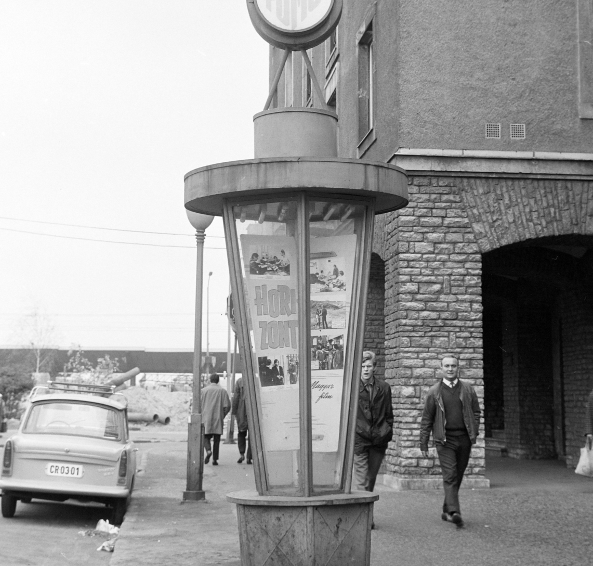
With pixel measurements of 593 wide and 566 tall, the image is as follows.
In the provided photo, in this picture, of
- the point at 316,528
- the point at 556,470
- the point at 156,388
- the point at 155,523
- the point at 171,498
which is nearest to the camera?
the point at 316,528

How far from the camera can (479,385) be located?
15.5 meters

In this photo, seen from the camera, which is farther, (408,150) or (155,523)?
(408,150)

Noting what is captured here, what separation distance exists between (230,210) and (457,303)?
8.03m

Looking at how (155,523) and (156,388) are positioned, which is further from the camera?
(156,388)

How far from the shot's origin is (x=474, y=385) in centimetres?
1535

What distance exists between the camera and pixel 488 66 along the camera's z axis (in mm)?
16017

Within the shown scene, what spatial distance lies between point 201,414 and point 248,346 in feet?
26.4

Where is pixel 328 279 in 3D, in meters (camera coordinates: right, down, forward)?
(0.25, -0.03, 8.37)

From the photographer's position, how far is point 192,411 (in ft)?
51.4

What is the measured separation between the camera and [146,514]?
1328cm

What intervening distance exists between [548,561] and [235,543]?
121 inches

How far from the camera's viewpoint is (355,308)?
8380 millimetres

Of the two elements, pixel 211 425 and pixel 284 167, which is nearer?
pixel 284 167

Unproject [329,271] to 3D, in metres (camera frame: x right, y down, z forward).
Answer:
(0.25, -0.09, 8.37)

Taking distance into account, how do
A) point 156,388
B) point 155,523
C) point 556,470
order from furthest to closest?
point 156,388
point 556,470
point 155,523

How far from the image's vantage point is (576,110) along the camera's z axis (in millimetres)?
15980

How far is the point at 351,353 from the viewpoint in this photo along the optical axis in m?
8.33

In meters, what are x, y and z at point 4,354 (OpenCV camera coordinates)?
(-21.39, 5.23, 80.50)

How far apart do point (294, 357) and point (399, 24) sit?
9.08 metres

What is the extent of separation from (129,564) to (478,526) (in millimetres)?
3911

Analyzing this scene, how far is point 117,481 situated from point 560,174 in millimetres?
7733

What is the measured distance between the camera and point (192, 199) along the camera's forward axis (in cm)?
828
